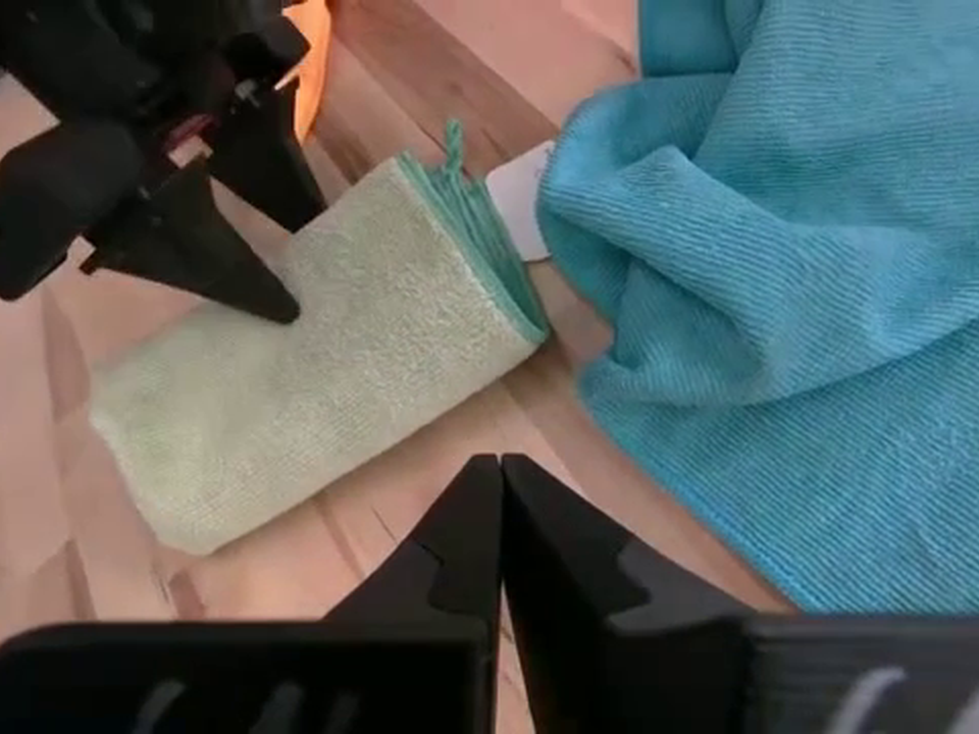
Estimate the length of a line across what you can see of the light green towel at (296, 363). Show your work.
Real size: about 18.7 cm
Edge pixels: (124, 474), (502, 232)
Size in pixels = sqrt((502 - 124)^2 + (474 - 232)^2) = 449 px
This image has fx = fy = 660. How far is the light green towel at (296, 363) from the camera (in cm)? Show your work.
Depth = focal length * real size / size in pixels = 660 * 18.7 / 449 = 27.5 cm
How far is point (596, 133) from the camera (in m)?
0.24
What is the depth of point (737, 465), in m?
0.21
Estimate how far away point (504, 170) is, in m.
0.29
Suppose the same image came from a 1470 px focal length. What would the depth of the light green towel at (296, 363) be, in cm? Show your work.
Depth = focal length * real size / size in pixels = 1470 * 18.7 / 449 = 61.2 cm
